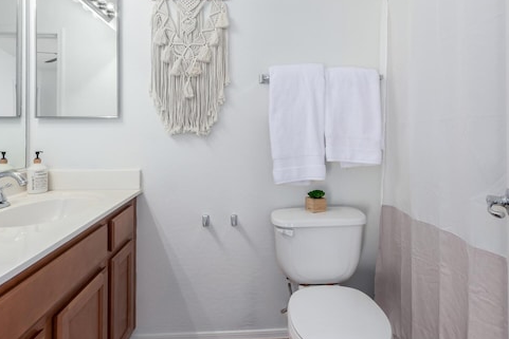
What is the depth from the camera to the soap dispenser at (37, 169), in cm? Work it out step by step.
Edge pixels: (37, 150), (37, 193)
Actual size across the line of sight ≈ 21.1 cm
Size in pixels = 193 - 150 = 43 px
Focal length ≈ 290 px
Distance = focal length × actual size / size in pixels = 290 × 21.1 / 43 = 142.3 cm
